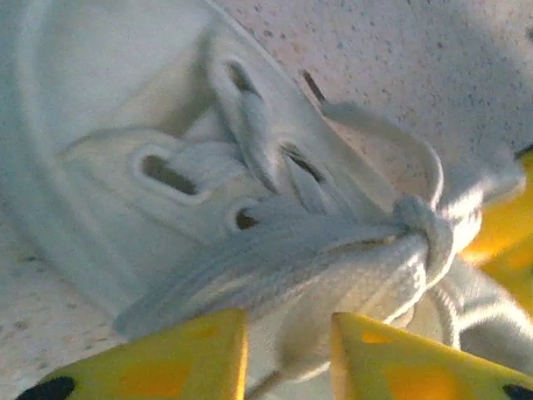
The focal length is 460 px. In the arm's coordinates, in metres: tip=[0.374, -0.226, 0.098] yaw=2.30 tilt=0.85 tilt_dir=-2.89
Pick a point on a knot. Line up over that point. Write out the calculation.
Knot: at (430, 230)
Going straight down, the gripper lands at: (286, 335)
Error right in the image: about 0.029 m
Error up in the image: about 0.022 m
Image right, in the arm's axes = (cos(yaw), sin(yaw)) = (cos(2.30), sin(2.30)) = (-0.666, 0.746)
Image up, in the arm's axes = (-sin(yaw), cos(yaw)) = (-0.746, -0.666)
Move = error right * image right + error up * image up = 0.029 * (-0.666, 0.746) + 0.022 * (-0.746, -0.666) = (-0.036, 0.007) m
Goal = tip + move = (0.374, -0.226) + (-0.036, 0.007) = (0.338, -0.219) m
Length of the move = sqrt((-0.036)^2 + 0.007^2) = 0.037 m
Lined up before the move (within 0.02 m)? 0.037 >= 0.02, so no
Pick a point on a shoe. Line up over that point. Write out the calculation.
Shoe: at (107, 124)
Going straight down, the gripper lands at: (286, 335)
Error right in the image: about -0.036 m
Error up in the image: about 0.053 m
Image right, in the arm's axes = (cos(yaw), sin(yaw)) = (cos(2.30), sin(2.30)) = (-0.666, 0.746)
Image up, in the arm's axes = (-sin(yaw), cos(yaw)) = (-0.746, -0.666)
Move = error right * image right + error up * image up = -0.036 * (-0.666, 0.746) + 0.053 * (-0.746, -0.666) = (-0.016, -0.062) m
Goal = tip + move = (0.374, -0.226) + (-0.016, -0.062) = (0.358, -0.288) m
Length of the move = sqrt((-0.016)^2 + (-0.062)^2) = 0.064 m
Lined up before the move (within 0.02 m)? 0.064 >= 0.02, so no
